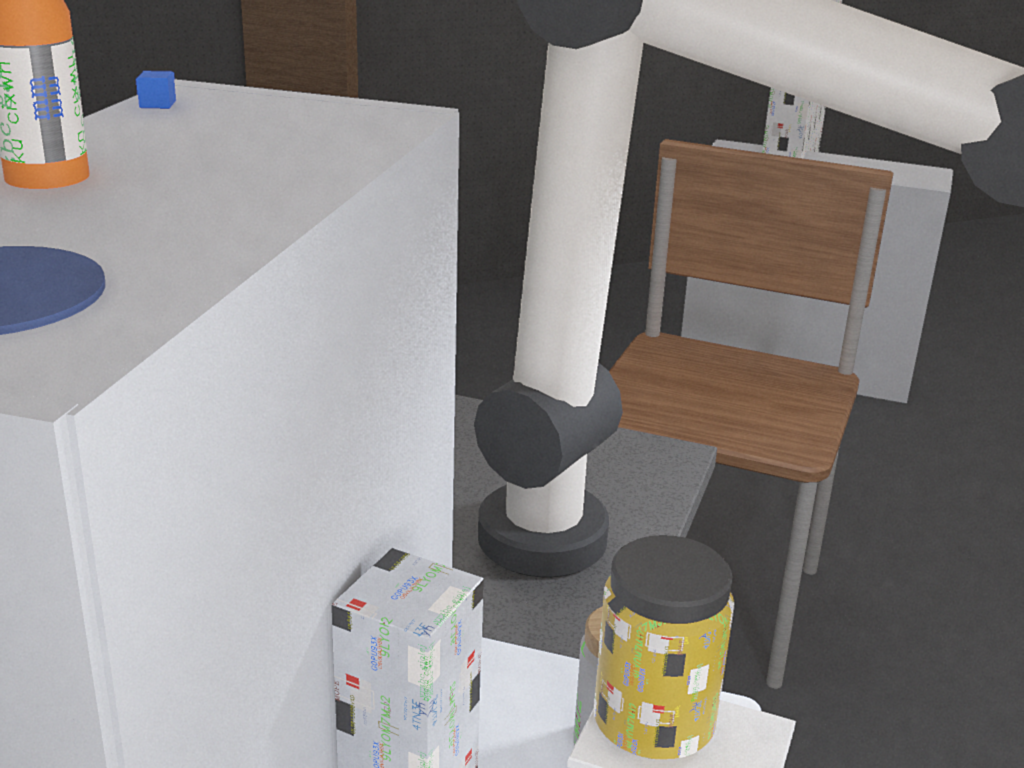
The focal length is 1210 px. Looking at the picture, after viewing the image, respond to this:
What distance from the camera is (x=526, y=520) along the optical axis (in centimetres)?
113.6

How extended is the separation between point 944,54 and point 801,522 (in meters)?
1.223

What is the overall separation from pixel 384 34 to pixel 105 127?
8.834 ft

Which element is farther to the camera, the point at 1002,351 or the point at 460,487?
the point at 1002,351

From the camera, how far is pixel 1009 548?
2.601 m

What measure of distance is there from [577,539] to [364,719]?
38.1 cm

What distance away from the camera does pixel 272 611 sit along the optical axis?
675mm

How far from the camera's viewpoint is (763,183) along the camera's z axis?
7.230 ft

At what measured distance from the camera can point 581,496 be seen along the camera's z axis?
3.761 feet

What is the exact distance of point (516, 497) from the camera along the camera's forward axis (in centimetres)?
113.3

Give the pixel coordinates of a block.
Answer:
(156, 90)

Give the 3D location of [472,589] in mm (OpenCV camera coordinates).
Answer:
(-25, 132, 778)

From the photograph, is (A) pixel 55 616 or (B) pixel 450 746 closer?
(A) pixel 55 616

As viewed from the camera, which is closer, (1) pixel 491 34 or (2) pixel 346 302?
(2) pixel 346 302

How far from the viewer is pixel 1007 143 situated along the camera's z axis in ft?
2.953

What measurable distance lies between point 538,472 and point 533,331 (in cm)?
12.9

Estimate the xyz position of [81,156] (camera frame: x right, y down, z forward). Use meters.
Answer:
(-0.249, -0.132, 0.700)

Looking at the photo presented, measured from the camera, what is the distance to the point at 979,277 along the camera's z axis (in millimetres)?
4035
